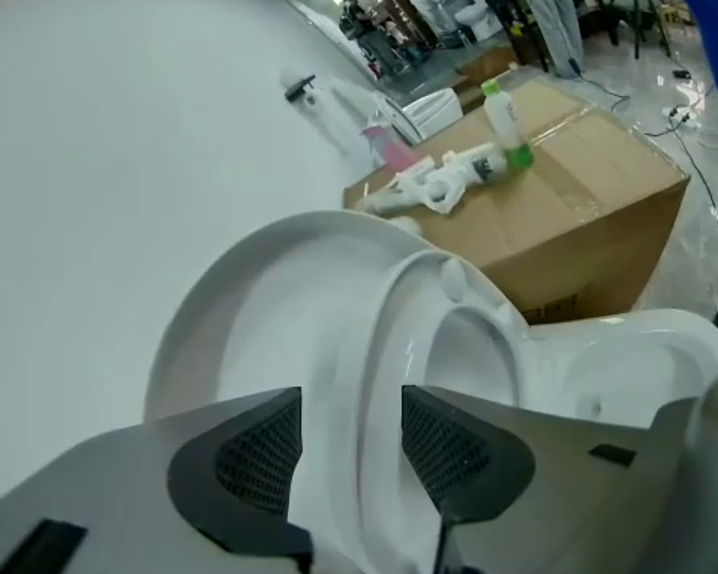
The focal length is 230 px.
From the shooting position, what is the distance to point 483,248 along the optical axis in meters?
0.410

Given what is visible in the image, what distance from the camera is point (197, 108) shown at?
47.3cm

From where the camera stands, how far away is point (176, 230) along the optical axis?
38.2 cm

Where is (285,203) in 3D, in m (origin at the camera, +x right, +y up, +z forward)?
(-0.232, 0.266, 0.667)

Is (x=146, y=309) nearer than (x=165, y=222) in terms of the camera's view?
Yes

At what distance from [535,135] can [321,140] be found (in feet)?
3.011

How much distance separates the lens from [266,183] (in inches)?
24.57

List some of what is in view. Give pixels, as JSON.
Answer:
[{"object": "lid", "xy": [239, 331]}]

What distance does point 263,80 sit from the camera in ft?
2.536

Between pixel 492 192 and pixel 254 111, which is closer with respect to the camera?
pixel 492 192

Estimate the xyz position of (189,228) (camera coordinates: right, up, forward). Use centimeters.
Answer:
(-36.4, 12.4, 40.6)

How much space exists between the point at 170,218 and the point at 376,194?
1.768 ft

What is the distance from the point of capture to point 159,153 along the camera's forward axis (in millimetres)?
370

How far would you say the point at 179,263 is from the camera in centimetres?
37.4

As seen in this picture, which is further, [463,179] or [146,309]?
[463,179]

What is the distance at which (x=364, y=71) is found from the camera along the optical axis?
2321 millimetres

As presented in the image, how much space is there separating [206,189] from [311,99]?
2.746ft

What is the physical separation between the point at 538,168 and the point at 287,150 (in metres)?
0.808
